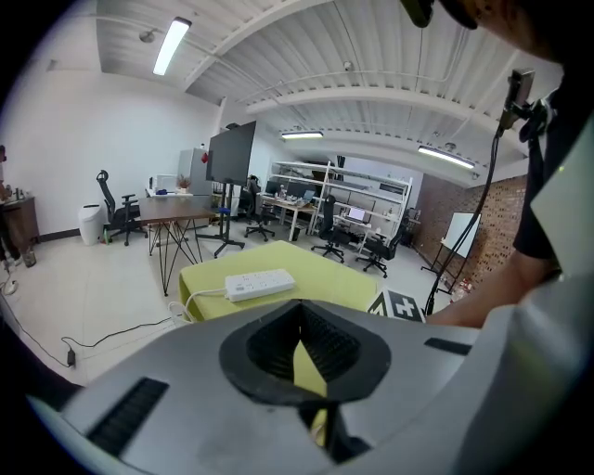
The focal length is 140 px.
The strip @ (x=260, y=282) is how far from the camera? Use a full sentence.
The estimated depth of the strip @ (x=260, y=282) from the camera is 0.41 m.
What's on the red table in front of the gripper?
The table is yellow-green; a white power strip.
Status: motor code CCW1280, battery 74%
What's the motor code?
The motor code is CCW1280.
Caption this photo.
Gripper's view of a bright office workspace
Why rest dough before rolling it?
Resting relaxes the gluten, so the dough rolls out without springing back.
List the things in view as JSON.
["gripper", "power strip", "yellow-green table", "wooden table", "screen on a stand", "office chairs", "shelves", "whiteboard", "brick wall", "ceiling lights", "trash can", "cable", "person's arm"]
